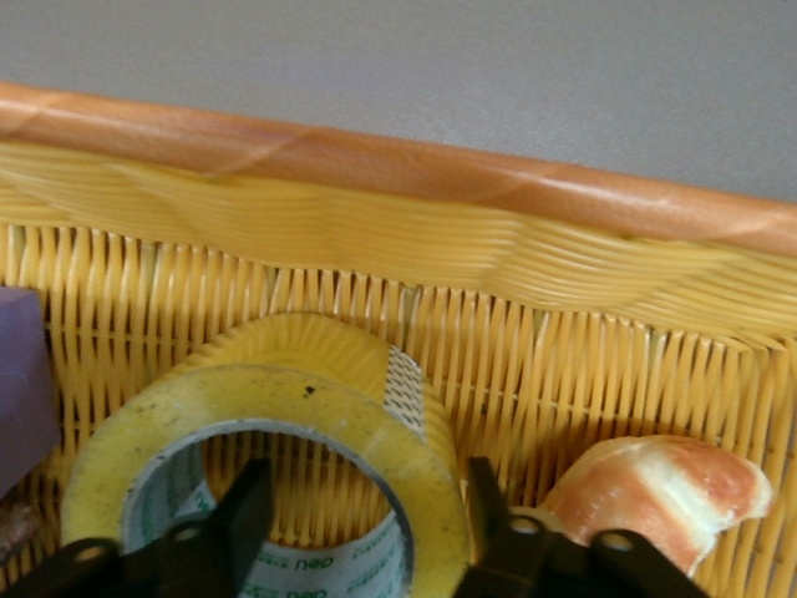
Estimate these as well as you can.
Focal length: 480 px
how to center the jaws on the tape located at (x=310, y=399)? left or right, up or down, how much
(in millimetres) Format: JSON Use signs: + is right and up.
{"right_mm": -12, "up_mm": 41}
Camera view: the croissant-like toy located at (x=653, y=492) left or right of the gripper? Format: JSON
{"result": "right"}
